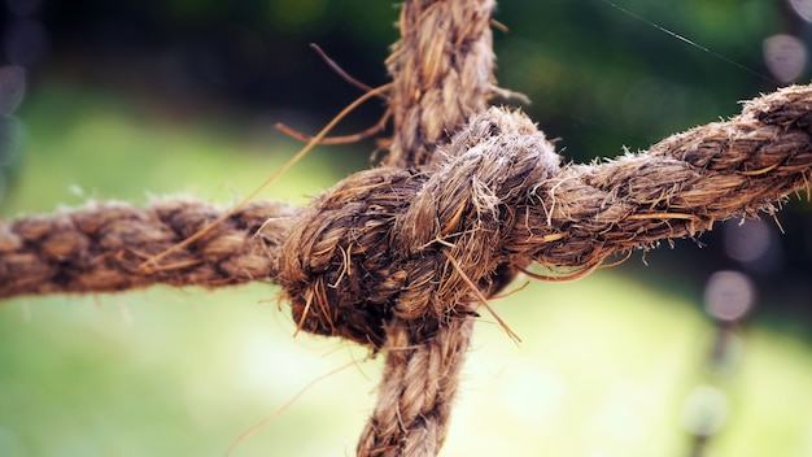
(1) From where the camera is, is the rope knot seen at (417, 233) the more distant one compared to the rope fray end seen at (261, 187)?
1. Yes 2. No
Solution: 2
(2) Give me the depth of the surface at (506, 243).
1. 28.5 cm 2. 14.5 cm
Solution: 1
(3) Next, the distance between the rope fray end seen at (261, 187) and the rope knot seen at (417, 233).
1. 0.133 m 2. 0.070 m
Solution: 2
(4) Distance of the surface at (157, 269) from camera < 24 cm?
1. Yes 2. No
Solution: 2
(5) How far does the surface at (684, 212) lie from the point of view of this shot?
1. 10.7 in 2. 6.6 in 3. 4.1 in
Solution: 1
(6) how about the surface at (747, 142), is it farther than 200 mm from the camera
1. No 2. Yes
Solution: 2
